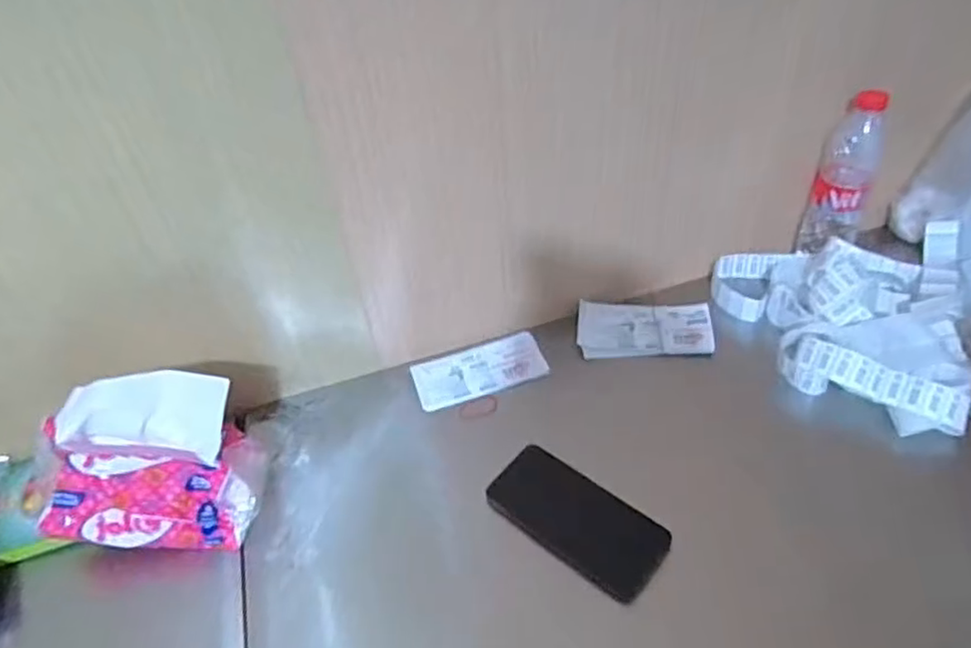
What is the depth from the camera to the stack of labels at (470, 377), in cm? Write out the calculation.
Edge pixels: (415, 391), (542, 352)
Physical size across the view ≈ 15.6 cm
Apparent size = √((542 - 415)² + (391 - 352)²) = 133 px
Focal length ≈ 650 px
Depth = focal length · physical size / apparent size = 650 · 15.6 / 133 = 76.2 cm
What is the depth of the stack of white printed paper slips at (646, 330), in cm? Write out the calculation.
Edge pixels: (576, 329), (713, 329)
Physical size across the view ≈ 16.5 cm
Apparent size = 713 - 576 = 137 px
Depth = focal length · physical size / apparent size = 650 · 16.5 / 137 = 78.3 cm
